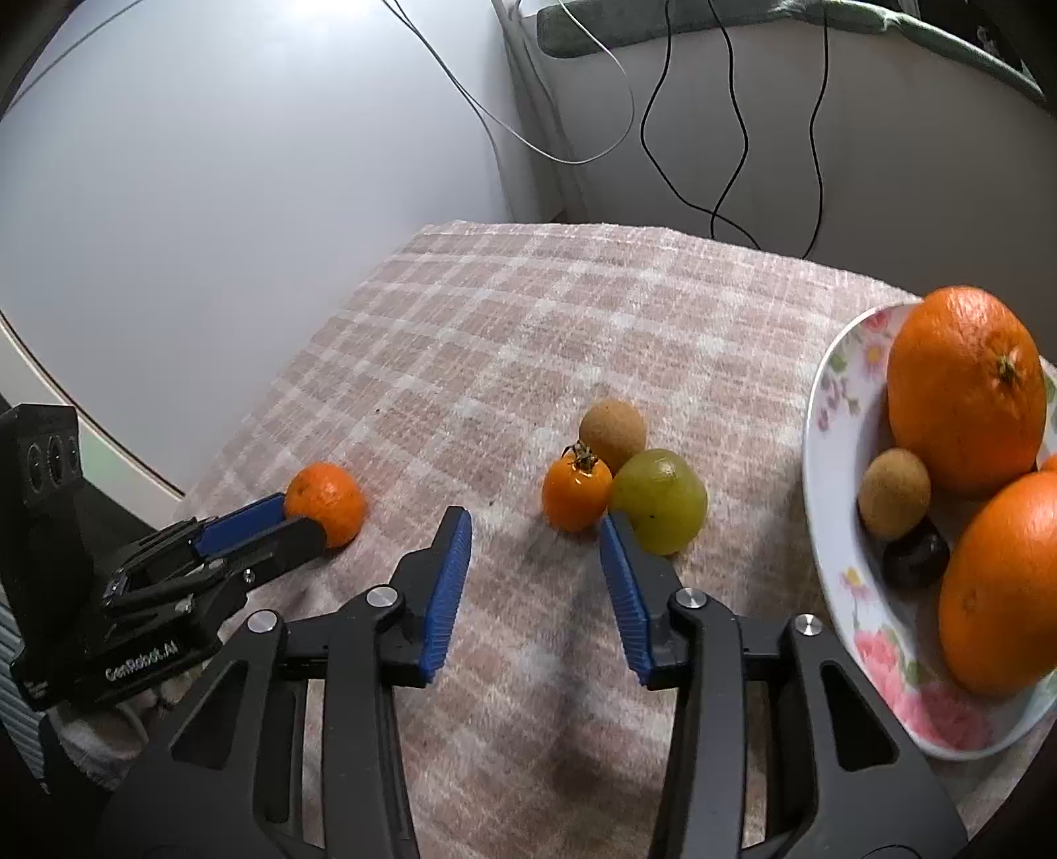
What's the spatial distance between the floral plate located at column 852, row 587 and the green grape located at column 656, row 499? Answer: Roughly 6.7 centimeters.
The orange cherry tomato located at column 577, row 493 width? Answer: 2.3 centimeters, roughly.
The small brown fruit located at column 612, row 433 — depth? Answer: It's about 14.3 centimeters away.
